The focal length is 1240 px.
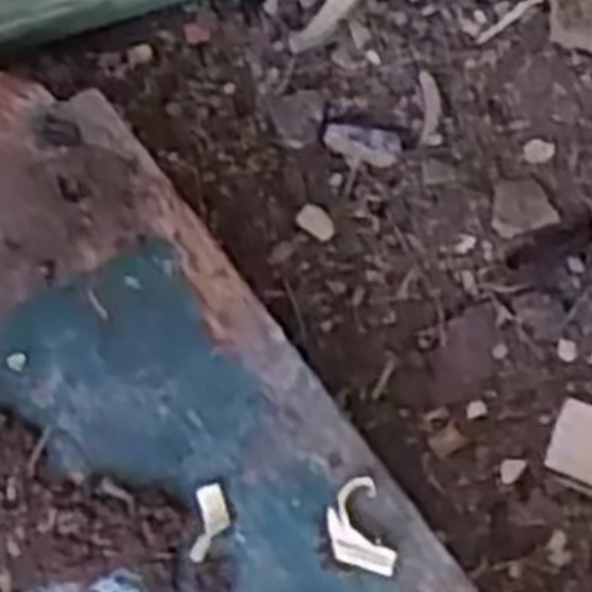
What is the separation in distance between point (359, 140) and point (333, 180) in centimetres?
1.9

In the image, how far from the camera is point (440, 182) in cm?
47.6

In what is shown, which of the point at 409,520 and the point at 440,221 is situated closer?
the point at 409,520

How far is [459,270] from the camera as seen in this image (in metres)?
0.461

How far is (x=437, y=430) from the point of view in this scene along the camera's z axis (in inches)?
17.60

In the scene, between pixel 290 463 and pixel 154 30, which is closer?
pixel 290 463

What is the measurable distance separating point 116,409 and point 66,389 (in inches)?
0.71

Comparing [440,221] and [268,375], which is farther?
[440,221]

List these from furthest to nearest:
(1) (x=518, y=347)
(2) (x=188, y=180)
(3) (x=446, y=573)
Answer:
(2) (x=188, y=180) > (1) (x=518, y=347) > (3) (x=446, y=573)

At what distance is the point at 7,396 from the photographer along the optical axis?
1.332ft

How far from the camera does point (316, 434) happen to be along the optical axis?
1.264 feet

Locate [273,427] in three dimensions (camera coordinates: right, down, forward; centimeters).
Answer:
(-0.6, 4.0, 38.8)

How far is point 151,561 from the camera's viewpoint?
1.218 ft

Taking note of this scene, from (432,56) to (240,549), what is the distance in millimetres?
228

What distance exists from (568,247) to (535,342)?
3.9 centimetres

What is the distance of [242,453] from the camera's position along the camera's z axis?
386 millimetres

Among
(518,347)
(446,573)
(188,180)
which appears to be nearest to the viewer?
(446,573)

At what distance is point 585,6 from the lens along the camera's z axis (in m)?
0.497

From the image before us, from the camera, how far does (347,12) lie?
0.519 m

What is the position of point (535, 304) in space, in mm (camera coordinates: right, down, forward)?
(87, 3, 448)

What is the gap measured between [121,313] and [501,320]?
136mm

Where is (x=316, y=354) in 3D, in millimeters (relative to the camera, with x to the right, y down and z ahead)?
(8, 21, 458)

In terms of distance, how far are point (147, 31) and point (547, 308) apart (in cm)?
20.8
